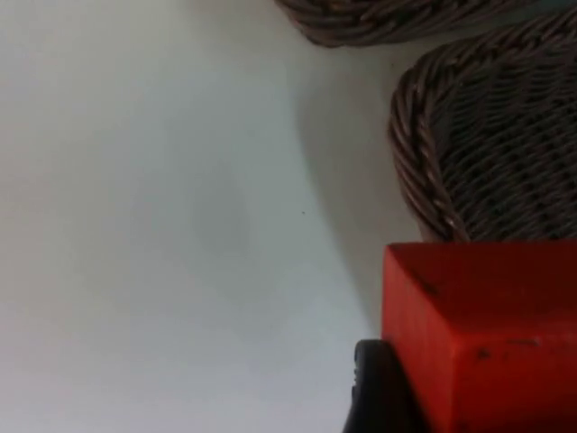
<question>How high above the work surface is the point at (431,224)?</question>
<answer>2.4 inches</answer>
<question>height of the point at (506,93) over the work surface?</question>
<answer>1.3 inches</answer>
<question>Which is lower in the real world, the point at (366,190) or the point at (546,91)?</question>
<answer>the point at (366,190)</answer>
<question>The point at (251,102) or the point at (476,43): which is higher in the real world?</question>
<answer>the point at (476,43)</answer>
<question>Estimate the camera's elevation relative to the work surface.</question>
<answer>9.9 inches</answer>
